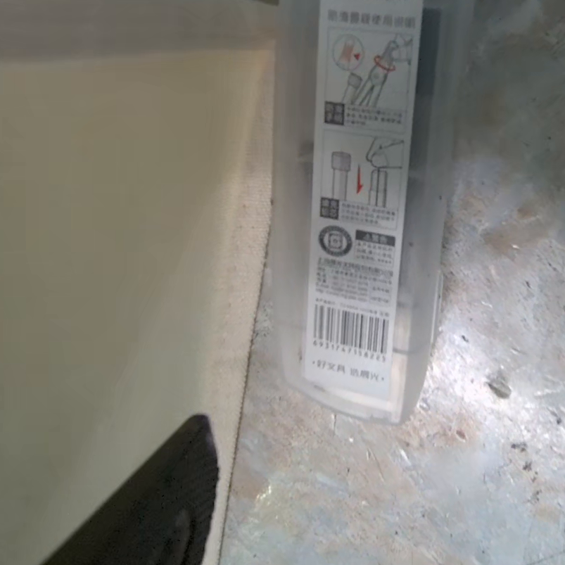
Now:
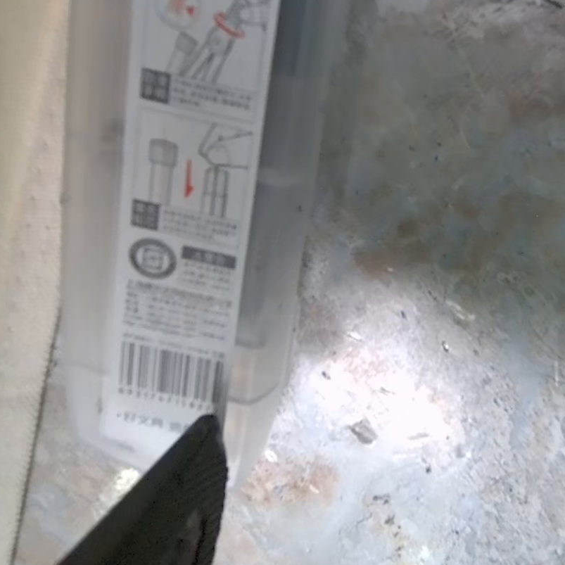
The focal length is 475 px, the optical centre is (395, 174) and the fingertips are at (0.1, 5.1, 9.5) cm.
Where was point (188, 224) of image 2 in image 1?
[360, 213]
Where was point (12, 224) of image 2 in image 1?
[231, 225]
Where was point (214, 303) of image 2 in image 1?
[380, 273]
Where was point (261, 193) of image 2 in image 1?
[411, 186]
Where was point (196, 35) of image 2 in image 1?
[361, 73]
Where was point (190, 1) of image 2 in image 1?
[356, 50]
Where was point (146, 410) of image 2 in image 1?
[333, 358]
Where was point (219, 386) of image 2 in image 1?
[385, 340]
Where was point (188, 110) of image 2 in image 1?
[358, 128]
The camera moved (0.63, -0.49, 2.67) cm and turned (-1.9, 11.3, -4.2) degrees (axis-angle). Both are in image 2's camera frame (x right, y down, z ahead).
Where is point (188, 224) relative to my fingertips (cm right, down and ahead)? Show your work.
Match in image 1: (360, 213)
Lens distortion: small
With the camera's turn undone = (360, 213) rotated by (1.9, -11.3, 4.2) degrees = (261, 192)
Disparity in x = 261 − 188 = 73 px
Pixels from centre = 261 − 395 = -134 px
Depth = (focal length × move right − pixels from centre × move ahead) / disparity = (475 × 0.63 − (-134) × 2.67) / 73 = (299.25 − (-357.78)) / 73 = 657.03 / 73 = 9.0 cm
Right of the camera = (x − centre x) × depth / focal length = (188 − 395) × 9.0 / 475 = -3.9 cm
Down from the camera = (y − centre y) × depth / focal length = (224 − 174) × 9.0 / 475 = 0.9 cm
Offset = (right, down, depth) − fingertips = (-3.9, 0.9, 9.0) − (0.1, 5.1, 9.5) = (-4.0, -4.2, -0.5) cm
Between the fingers? no
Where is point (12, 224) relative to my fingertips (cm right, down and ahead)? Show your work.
Match in image 1: (231, 225)
Lens distortion: small
With the camera's turn undone = (231, 225) rotated by (1.9, -11.3, 4.2) degrees = (114, 196)
Disparity in x = 114 − 12 = 102 px
Pixels from centre = 114 − 395 = -281 px
Depth = (focal length × move right − pixels from centre × move ahead) / disparity = (475 × 0.63 − (-281) × 2.67) / 102 = (299.25 − (-750.27)) / 102 = 1049.52 / 102 = 10.3 cm
Right of the camera = (x − centre x) × depth / focal length = (12 − 395) × 10.3 / 475 = -8.3 cm
Down from the camera = (y − centre y) × depth / focal length = (224 − 174) × 10.3 / 475 = 1.1 cm
Offset = (right, down, depth) − fingertips = (-8.3, 1.1, 10.3) − (0.1, 5.1, 9.5) = (-8.4, -4.0, 0.8) cm
Between the fingers? no
